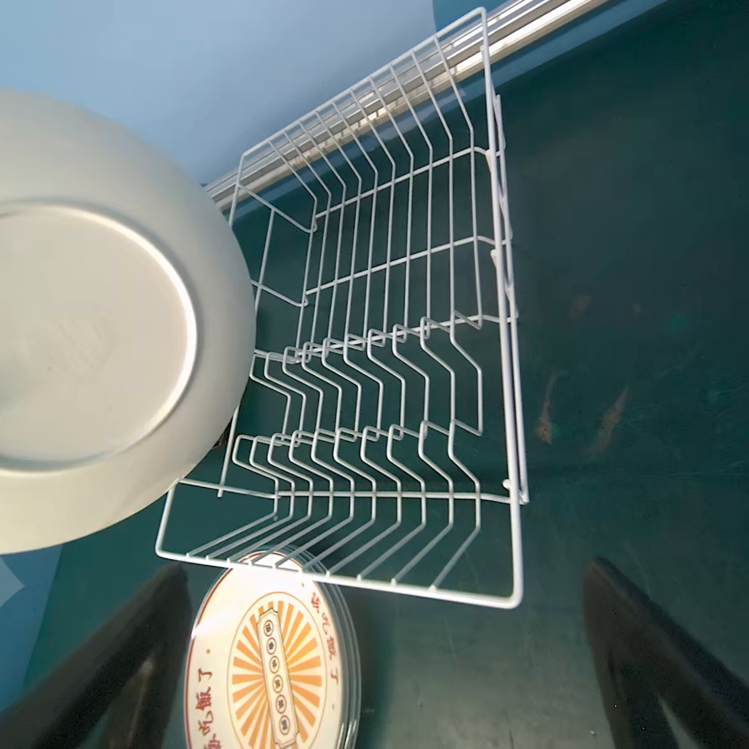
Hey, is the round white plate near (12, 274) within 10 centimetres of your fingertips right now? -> nope
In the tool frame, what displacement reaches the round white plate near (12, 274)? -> 14.7 centimetres to the left, 3.3 centimetres up, 10.4 centimetres forward
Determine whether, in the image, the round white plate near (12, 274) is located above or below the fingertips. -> above
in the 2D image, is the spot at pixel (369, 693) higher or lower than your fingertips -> lower
